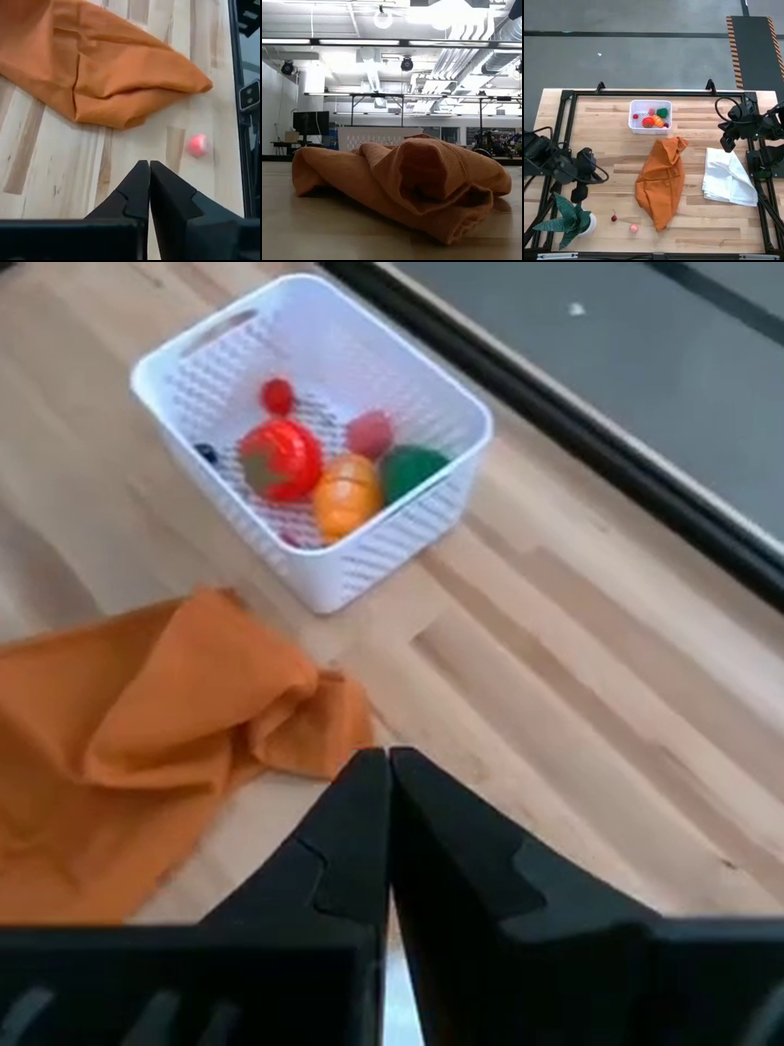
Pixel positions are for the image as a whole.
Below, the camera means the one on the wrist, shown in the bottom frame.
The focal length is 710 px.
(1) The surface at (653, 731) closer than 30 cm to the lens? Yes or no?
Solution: No
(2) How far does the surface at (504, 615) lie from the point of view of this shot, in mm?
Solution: About 451 mm
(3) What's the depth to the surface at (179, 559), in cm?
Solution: About 46.7 cm
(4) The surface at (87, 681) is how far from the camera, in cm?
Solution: About 40.2 cm
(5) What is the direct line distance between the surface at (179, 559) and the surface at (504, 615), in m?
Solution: About 0.216 m
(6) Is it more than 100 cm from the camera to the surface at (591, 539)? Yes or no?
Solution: No
